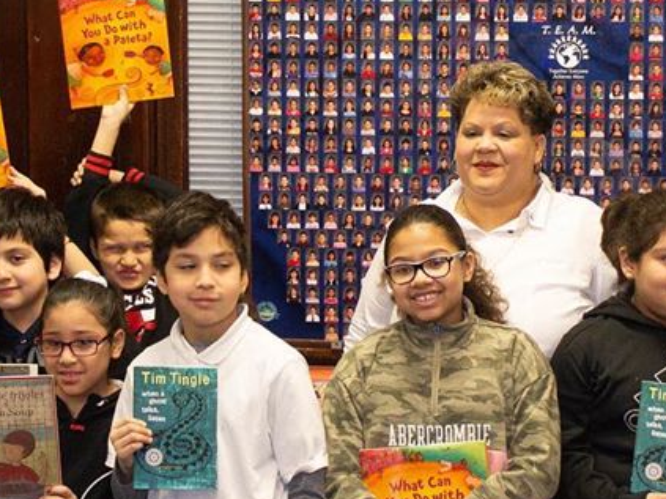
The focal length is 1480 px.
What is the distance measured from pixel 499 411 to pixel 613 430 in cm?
27

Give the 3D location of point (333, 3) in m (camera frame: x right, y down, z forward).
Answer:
(0.00, -0.68, 4.10)

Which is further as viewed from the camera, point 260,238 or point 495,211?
point 260,238

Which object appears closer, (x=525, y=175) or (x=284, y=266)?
(x=525, y=175)

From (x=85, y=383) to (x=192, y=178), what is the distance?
1265 millimetres

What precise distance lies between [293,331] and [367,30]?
87 cm

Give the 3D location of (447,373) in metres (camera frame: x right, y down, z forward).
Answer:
(0.24, 0.26, 3.07)

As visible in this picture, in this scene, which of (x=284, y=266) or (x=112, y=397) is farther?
(x=284, y=266)

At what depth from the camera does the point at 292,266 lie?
4.19 meters

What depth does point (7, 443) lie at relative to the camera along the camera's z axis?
3.12 meters

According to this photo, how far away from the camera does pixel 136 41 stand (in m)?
4.05

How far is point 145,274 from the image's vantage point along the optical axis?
3.62m

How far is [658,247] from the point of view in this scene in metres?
3.06

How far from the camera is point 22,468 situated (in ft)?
10.2

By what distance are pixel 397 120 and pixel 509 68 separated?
845 millimetres

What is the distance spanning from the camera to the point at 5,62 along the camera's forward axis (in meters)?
4.27

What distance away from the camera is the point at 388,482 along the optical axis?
3.04 m

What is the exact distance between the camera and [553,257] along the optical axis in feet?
10.8

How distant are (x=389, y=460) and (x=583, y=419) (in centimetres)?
44

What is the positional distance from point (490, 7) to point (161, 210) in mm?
1107

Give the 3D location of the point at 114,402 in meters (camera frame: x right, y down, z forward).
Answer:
(-0.47, 0.33, 3.23)
